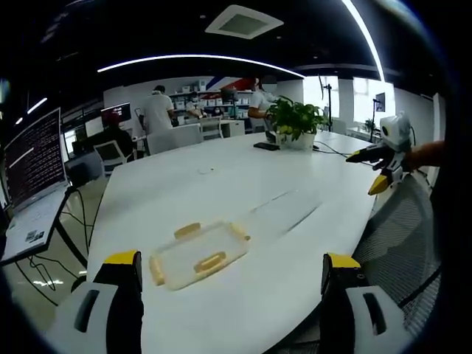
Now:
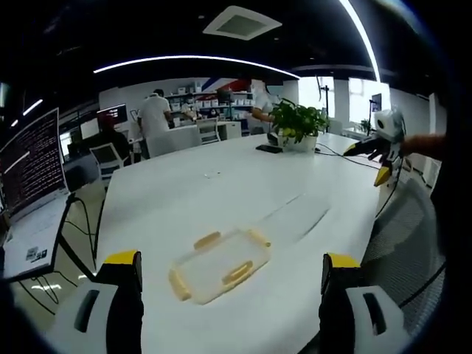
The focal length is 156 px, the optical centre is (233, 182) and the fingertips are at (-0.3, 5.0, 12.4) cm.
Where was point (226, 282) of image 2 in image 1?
[197, 271]
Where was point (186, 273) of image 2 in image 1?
[164, 260]
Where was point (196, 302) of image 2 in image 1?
[169, 287]
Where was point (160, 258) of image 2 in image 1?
[144, 246]
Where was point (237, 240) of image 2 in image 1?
[218, 232]
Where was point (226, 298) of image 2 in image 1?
[199, 286]
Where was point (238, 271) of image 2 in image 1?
[209, 260]
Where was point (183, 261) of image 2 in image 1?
[163, 249]
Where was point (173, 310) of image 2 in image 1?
[148, 293]
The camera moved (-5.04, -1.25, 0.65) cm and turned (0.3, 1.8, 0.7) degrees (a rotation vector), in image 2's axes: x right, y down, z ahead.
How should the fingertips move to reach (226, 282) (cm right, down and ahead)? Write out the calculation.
Match in image 1: (197, 271)
Lens distortion: too large to triangulate
Depth ≈ 21.1 cm
Right of the camera ≈ -1.2 cm
Down from the camera ≈ 15.9 cm
Offset = (right, down, depth) - fingertips = (-1.2, 15.9, 21.1) - (-0.3, 5.0, 12.4) = (-0.9, 10.9, 8.7) cm
Between the fingers? no
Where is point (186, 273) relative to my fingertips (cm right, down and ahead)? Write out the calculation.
Match in image 1: (164, 260)
Lens distortion: too large to triangulate
Depth ≈ 24.4 cm
Right of the camera ≈ -8.6 cm
Down from the camera ≈ 16.8 cm
Offset = (right, down, depth) - fingertips = (-8.6, 16.8, 24.4) - (-0.3, 5.0, 12.4) = (-8.3, 11.8, 12.0) cm
Between the fingers? no
